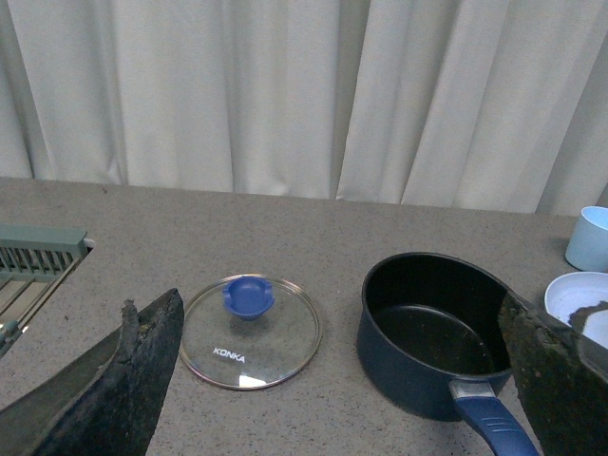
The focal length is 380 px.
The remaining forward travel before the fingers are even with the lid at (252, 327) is 25.3 cm.
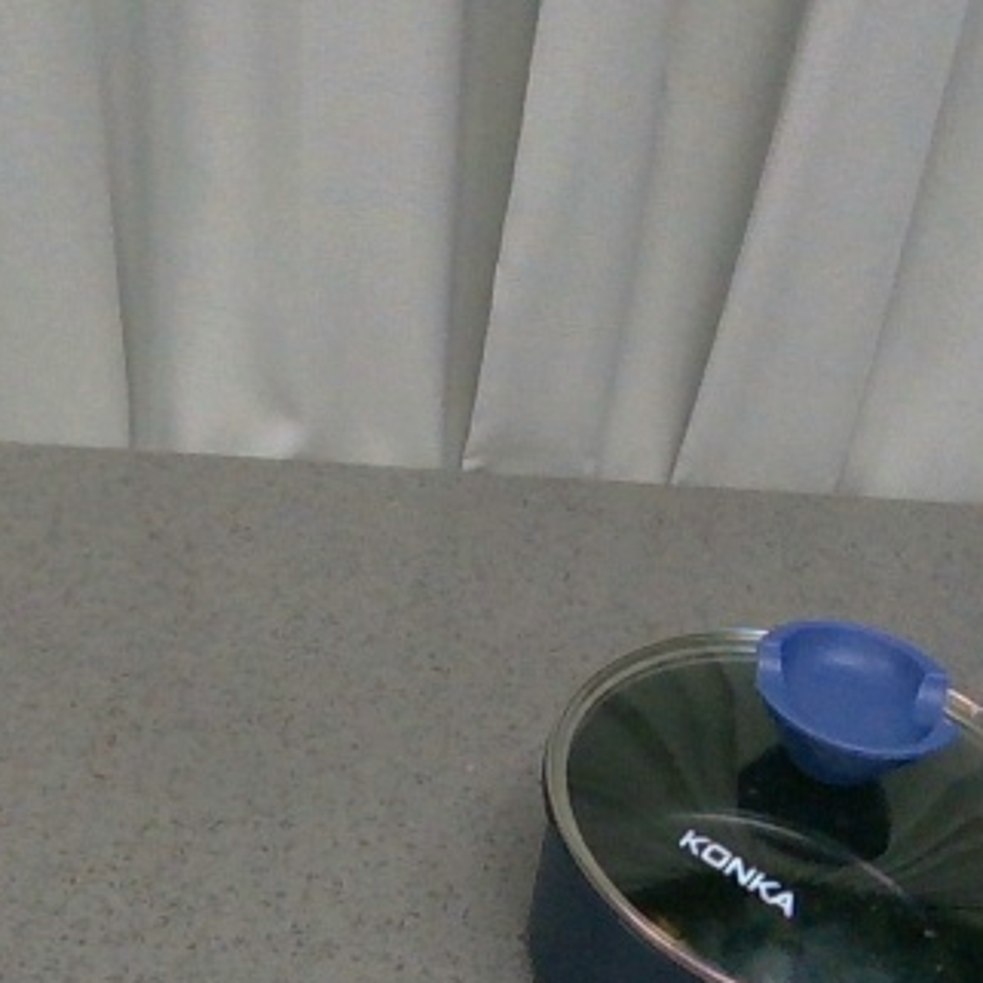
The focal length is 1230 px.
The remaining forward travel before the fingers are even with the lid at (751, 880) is 17.5 cm.
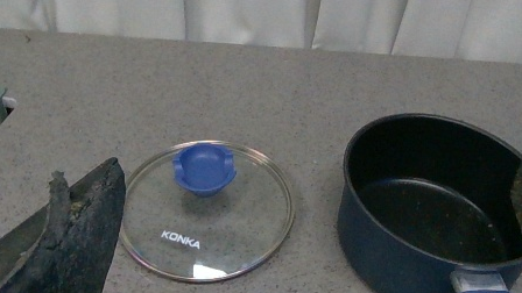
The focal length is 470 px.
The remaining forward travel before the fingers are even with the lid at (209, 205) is 25.3 cm.
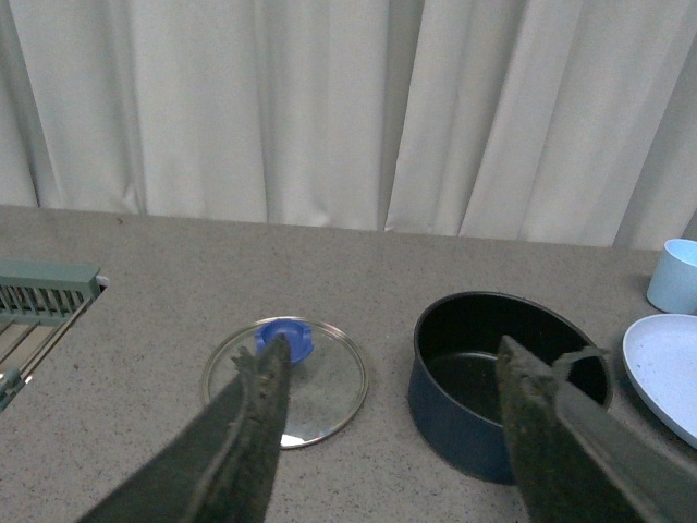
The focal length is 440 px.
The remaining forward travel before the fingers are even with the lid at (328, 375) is 25.6 cm.
